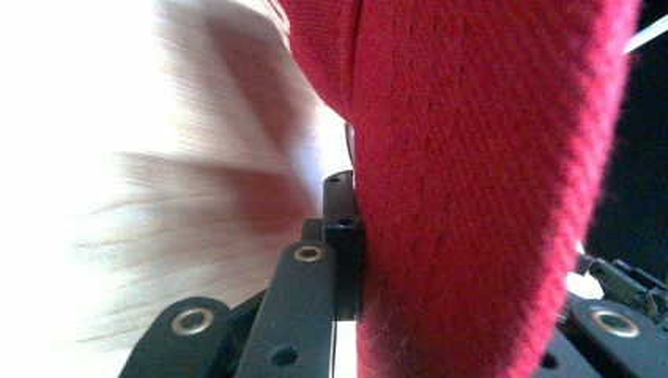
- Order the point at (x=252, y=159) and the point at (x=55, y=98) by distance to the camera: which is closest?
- the point at (x=55, y=98)
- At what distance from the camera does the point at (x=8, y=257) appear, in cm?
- 10.5 cm
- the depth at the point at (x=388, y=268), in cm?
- 7.5 cm
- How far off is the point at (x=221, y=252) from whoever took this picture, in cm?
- 15.0 cm
